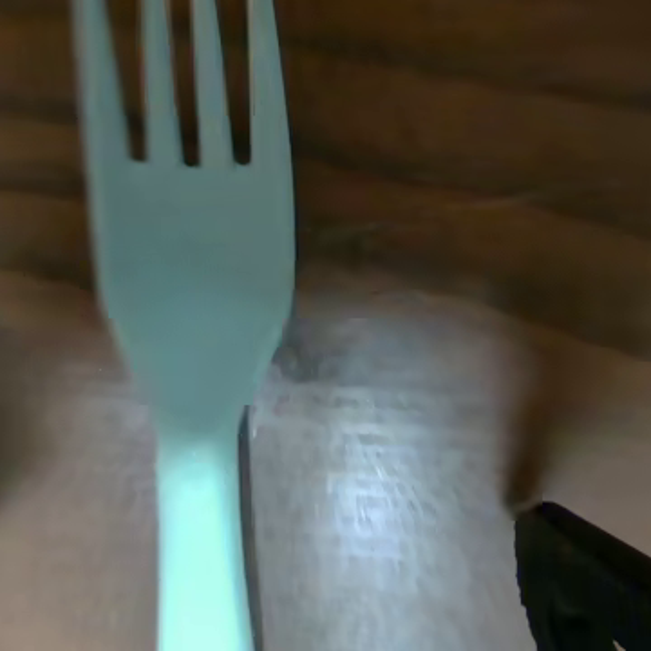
**Question:** Which horizontal and vertical shift centers the end effector on the white plastic fork at pixel (190, 223)?
**Answer:** left: 0.8 cm, up: 5.1 cm

